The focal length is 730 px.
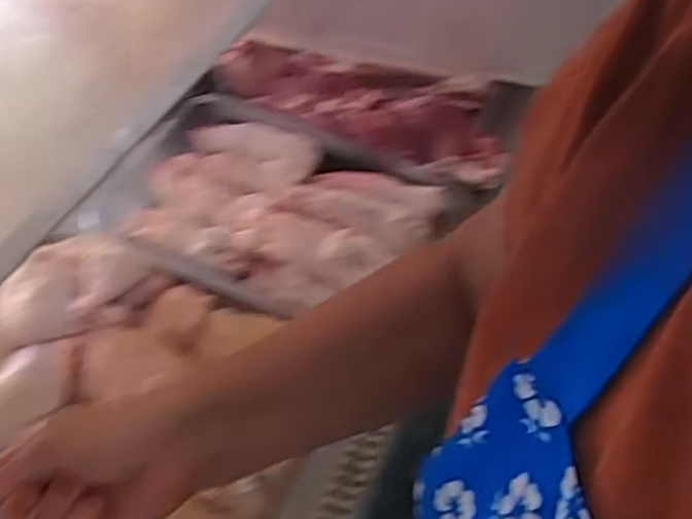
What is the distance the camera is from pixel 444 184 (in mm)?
988

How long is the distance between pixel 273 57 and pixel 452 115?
28.6 centimetres

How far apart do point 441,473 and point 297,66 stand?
89.1 centimetres

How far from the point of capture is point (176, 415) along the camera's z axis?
1.300 feet

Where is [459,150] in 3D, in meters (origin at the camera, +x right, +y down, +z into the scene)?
(0.157, -0.149, 1.001)

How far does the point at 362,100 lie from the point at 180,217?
0.345 metres

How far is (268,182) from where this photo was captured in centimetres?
94.6

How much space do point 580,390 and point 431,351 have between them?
16.3 cm

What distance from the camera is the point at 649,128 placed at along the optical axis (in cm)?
22.9

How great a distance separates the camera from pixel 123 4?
0.852 meters

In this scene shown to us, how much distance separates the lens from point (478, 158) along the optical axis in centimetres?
98.9

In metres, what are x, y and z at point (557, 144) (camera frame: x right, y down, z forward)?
(0.084, -0.045, 0.288)

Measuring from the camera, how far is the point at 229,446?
403 millimetres

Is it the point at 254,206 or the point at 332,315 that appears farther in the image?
the point at 254,206

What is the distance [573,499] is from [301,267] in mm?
640

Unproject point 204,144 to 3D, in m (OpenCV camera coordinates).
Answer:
(-0.199, -0.161, 1.022)

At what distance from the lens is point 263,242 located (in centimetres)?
85.5

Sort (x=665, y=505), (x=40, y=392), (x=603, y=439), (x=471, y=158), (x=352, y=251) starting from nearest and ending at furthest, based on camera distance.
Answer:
(x=665, y=505) < (x=603, y=439) < (x=40, y=392) < (x=352, y=251) < (x=471, y=158)

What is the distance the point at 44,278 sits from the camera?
30.86 inches

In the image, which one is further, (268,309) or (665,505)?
(268,309)

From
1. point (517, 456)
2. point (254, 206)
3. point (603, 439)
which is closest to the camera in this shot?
point (603, 439)

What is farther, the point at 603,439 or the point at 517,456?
the point at 517,456

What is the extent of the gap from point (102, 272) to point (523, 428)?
2.050 ft
